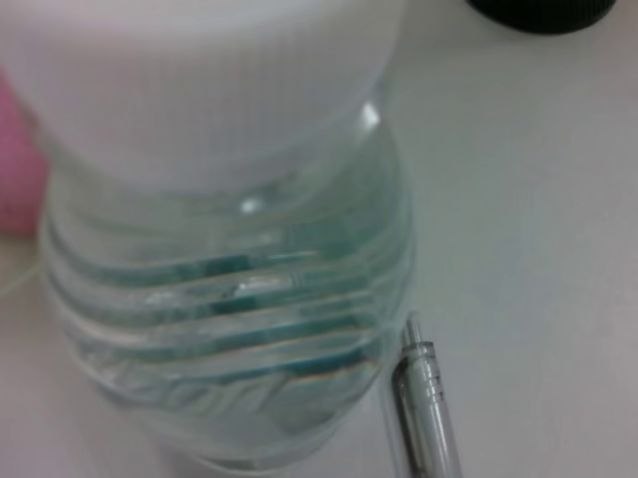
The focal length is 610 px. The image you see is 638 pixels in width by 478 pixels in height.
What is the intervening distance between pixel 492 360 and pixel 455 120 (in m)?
0.099

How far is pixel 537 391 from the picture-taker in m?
0.209

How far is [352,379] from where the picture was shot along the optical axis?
0.203 metres

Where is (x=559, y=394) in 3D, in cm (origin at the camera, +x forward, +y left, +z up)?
(20.9, -8.4, -5.2)

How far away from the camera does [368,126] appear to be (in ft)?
0.828

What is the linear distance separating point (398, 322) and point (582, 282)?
0.233 feet

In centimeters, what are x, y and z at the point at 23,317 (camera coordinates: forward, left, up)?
(21.1, 9.9, -2.6)

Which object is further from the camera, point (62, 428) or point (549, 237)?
point (549, 237)

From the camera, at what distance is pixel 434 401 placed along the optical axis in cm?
20.4

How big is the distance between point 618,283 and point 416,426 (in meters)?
0.094

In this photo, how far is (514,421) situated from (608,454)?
32mm

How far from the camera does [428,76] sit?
259mm

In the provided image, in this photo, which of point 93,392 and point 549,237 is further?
point 549,237

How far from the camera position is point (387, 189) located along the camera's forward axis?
0.778ft

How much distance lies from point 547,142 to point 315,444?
15.1 centimetres

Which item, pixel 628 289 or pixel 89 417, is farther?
pixel 628 289

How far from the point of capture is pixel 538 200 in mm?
238

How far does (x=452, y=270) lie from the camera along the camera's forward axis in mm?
225

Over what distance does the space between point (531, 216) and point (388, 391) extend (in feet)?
0.293

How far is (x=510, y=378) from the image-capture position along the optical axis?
0.210m

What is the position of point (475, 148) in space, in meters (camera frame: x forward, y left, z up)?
(0.246, -0.066, 0.037)
